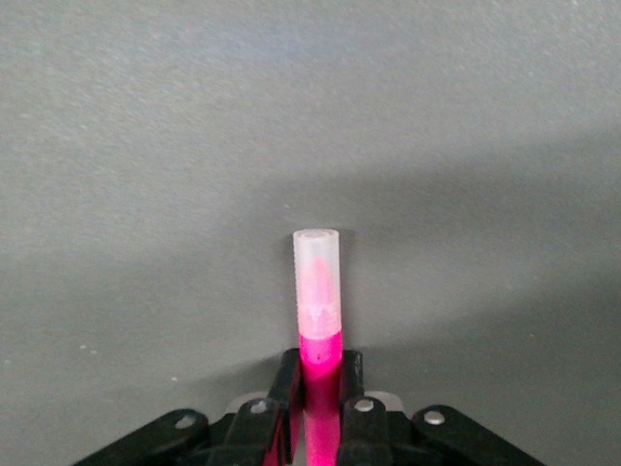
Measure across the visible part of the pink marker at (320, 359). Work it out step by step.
Real size ≈ 1.3 cm
Endpoints: (302, 360), (341, 359)
Size in the image = sqrt((341 - 302)^2 + (360 - 359)^2) = 39 px
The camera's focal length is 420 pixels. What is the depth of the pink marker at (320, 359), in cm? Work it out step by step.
Distance from the camera = focal length * real size / size in the image = 420 * 1.3 / 39 = 14.0 cm
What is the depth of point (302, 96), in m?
0.14
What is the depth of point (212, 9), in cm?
12.9
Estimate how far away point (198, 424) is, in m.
0.11
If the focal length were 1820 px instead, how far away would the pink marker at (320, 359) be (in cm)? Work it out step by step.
Distance from the camera = focal length * real size / size in the image = 1820 * 1.3 / 39 = 60.7 cm
